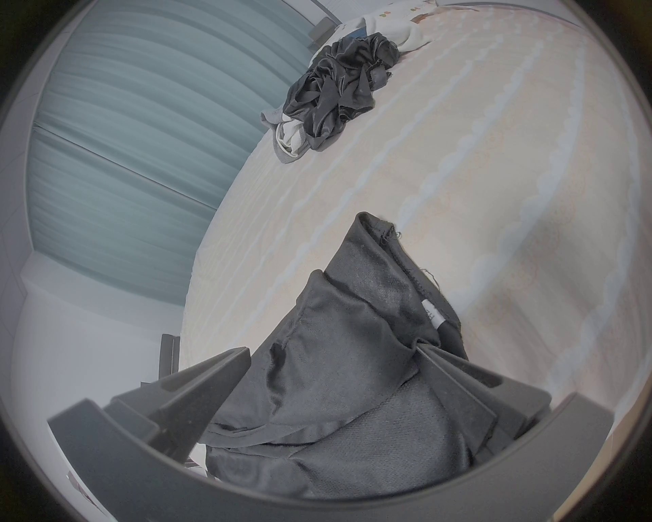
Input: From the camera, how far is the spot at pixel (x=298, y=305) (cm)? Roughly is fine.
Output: around 18 cm
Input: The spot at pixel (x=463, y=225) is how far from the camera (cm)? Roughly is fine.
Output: around 10 cm
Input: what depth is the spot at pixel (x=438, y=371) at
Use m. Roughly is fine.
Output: around 0.06 m
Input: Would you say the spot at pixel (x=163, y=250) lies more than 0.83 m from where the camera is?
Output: yes
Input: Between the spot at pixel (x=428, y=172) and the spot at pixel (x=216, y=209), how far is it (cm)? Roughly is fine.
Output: around 174 cm
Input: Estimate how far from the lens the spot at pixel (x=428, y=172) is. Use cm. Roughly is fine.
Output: around 13 cm
